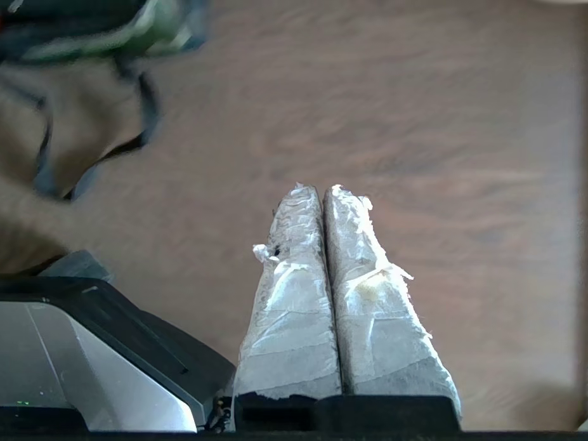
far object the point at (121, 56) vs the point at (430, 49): point at (430, 49)
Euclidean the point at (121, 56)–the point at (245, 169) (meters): 0.202
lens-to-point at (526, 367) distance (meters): 0.593
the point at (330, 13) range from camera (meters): 0.534
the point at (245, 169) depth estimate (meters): 0.562
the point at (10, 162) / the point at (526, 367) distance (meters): 0.798
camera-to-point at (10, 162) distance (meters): 0.573
